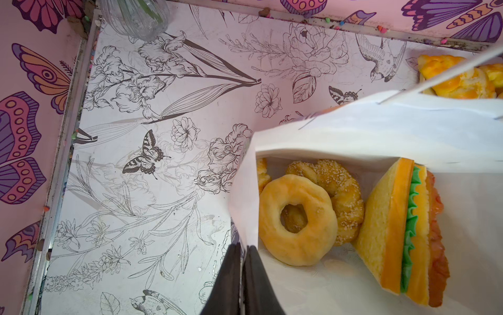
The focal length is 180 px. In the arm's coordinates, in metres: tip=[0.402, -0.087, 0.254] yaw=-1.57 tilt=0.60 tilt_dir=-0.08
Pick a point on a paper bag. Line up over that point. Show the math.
Paper bag: pixel (448, 134)
Going straight down, the gripper lands at: (238, 199)
Offset right in the image ≈ 0.174 m
Offset up in the image ≈ 0.073 m
Image right, in the arm's axes = (cos(yaw), sin(yaw)) = (cos(-1.57), sin(-1.57)) = (0.001, -1.000)
Image up, in the arm's axes = (-sin(yaw), cos(yaw)) = (1.000, 0.001)
Move = offset right × image right + offset up × image up = 0.174 × (0.001, -1.000) + 0.073 × (1.000, 0.001) = (0.073, -0.174) m
New position = tip + move = (0.402, -0.087) + (0.073, -0.174) = (0.475, -0.261) m
Length of the move = √(0.073² + (-0.174)²) = 0.189 m
Lined up before the move (within 0.02 m)? 0.189 ≥ 0.02, so no
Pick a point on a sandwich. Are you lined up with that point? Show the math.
Sandwich: pixel (399, 246)
Going straight down, the gripper lands at: (238, 199)
Offset right in the image ≈ 0.164 m
Offset up in the image ≈ -0.028 m
Image right, in the arm's axes = (cos(yaw), sin(yaw)) = (cos(-1.57), sin(-1.57)) = (0.001, -1.000)
Image up, in the arm's axes = (-sin(yaw), cos(yaw)) = (1.000, 0.001)
Move = offset right × image right + offset up × image up = 0.164 × (0.001, -1.000) + (-0.028) × (1.000, 0.001) = (-0.028, -0.164) m
New position = tip + move = (0.402, -0.087) + (-0.028, -0.164) = (0.374, -0.251) m
Length of the move = √((-0.028)² + (-0.164)²) = 0.166 m
Lined up (within 0.02 m)? 0.166 ≥ 0.02, so no
